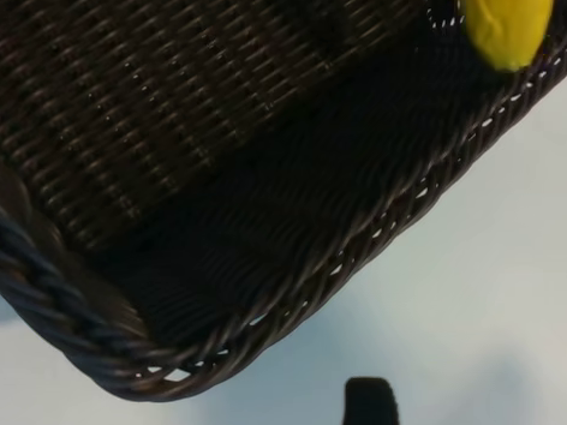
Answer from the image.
Query: Q: distance between the surface at (11, 395) and the surface at (466, 259)? Answer in m.
Result: Around 0.236 m.
Query: Depth to the surface at (449, 275), please. Answer in m.
Result: I'd say 0.339 m.
Query: How far do you reckon the surface at (6, 219) is from the surface at (497, 151)? Answer in m.
Result: 0.286 m or so.
Query: Which object has the greater depth, the surface at (6, 219) or the surface at (239, 169)?
Result: The surface at (239, 169) is further.
Query: The surface at (497, 151): how much farther than the surface at (11, 395)? Answer in m.
Result: Close to 0.134 m.
Query: how far the surface at (515, 238) from the surface at (239, 169)
Answer in m.
Result: Looks like 0.180 m.
